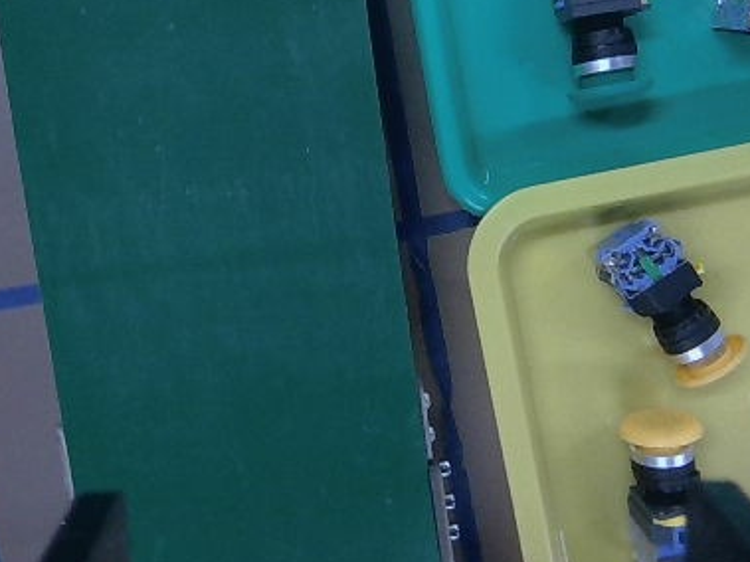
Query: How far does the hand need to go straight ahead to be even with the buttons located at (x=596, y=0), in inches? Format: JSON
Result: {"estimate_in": 10.4}
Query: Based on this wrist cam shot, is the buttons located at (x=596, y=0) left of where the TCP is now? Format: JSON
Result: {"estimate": false}
